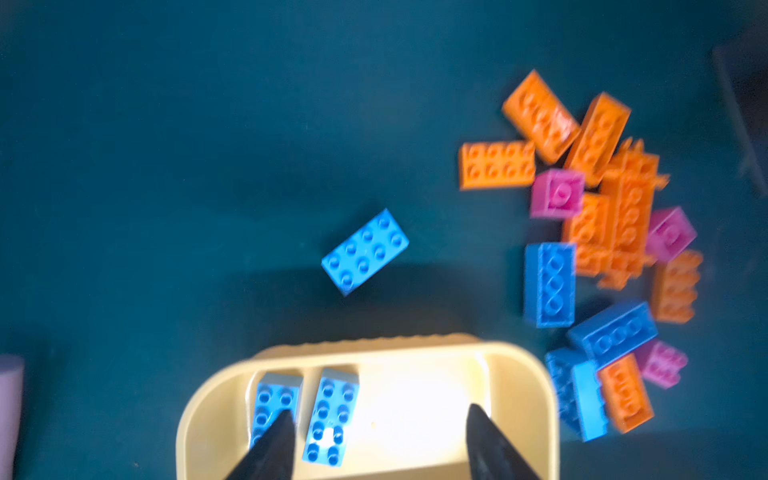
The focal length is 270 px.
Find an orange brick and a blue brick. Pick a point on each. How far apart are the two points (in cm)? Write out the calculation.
Orange brick: at (532, 109), depth ≈ 22.9 cm
Blue brick: at (377, 242), depth ≈ 21.1 cm
Difference across the image ≈ 17.0 cm
Depth difference = 22.9 − 21.1 = 1.8 cm
Distance = √(difference across the image² + depth difference²) = √(17.0² + 1.8²) = 17.1 cm
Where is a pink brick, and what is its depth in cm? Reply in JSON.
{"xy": [558, 185], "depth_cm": 22.7}
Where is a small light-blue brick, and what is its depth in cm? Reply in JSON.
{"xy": [622, 327], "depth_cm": 23.8}
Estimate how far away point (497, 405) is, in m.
0.23
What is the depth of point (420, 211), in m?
0.23
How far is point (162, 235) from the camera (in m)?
0.21
